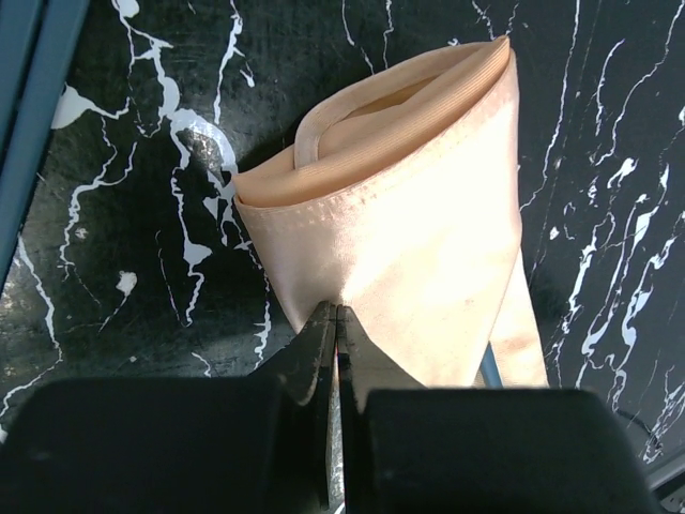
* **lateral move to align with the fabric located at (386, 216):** right 14 mm
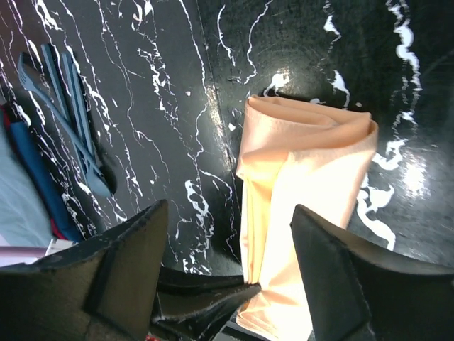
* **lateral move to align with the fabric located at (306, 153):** right 50 mm
